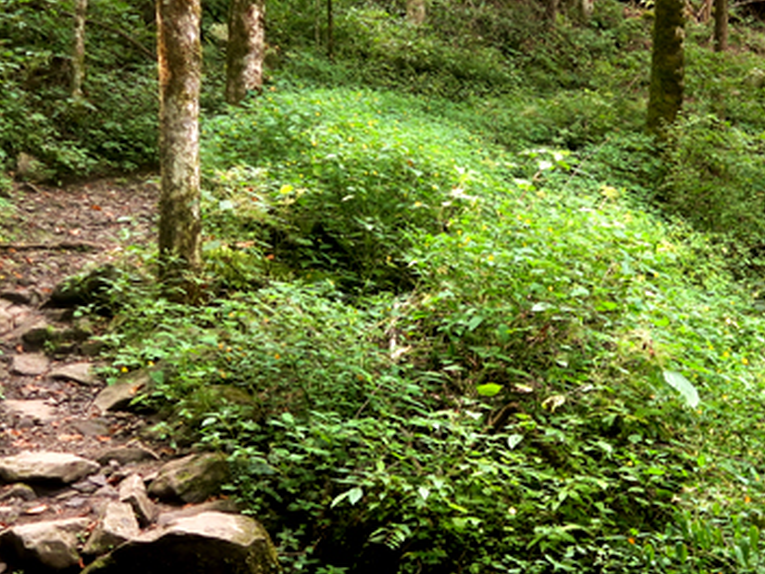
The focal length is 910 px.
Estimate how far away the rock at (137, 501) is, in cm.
507.4
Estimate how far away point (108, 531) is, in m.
4.719
